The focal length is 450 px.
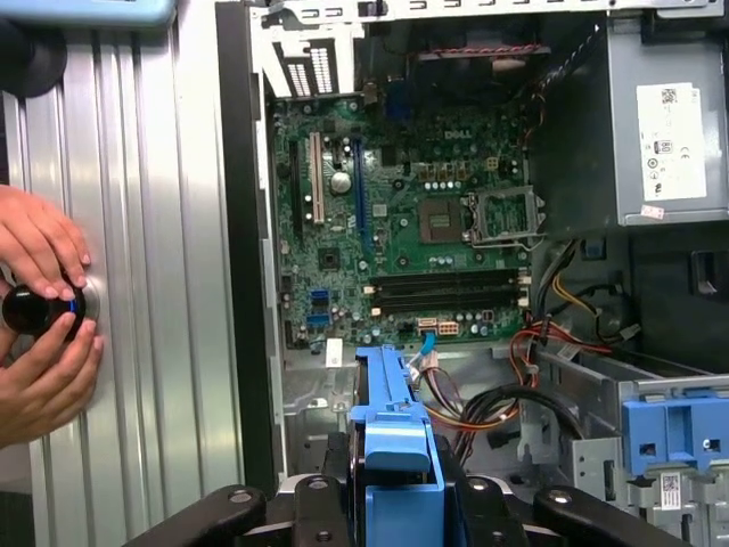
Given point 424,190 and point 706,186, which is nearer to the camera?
point 706,186

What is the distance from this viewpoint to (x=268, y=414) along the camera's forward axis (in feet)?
0.935

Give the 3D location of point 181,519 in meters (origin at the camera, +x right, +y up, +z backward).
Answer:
(-0.039, -0.050, -0.094)

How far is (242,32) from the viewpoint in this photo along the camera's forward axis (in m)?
0.282

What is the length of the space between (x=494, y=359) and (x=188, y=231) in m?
0.336

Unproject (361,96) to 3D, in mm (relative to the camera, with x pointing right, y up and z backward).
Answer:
(-3, 178, -436)

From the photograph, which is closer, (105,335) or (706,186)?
(706,186)

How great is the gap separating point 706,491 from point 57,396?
534mm

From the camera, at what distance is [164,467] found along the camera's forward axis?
46.2cm

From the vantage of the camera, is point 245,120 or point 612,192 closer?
point 245,120

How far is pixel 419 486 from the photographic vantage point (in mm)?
116

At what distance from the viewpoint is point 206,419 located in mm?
460

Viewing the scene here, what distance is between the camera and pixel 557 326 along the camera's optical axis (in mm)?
410

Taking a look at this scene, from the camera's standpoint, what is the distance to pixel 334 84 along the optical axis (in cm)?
40.9

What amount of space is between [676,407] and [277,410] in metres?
0.263

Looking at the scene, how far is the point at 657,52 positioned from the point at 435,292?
0.251 meters

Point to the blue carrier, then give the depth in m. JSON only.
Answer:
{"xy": [393, 457], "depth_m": 0.114}

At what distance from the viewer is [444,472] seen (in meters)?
0.120
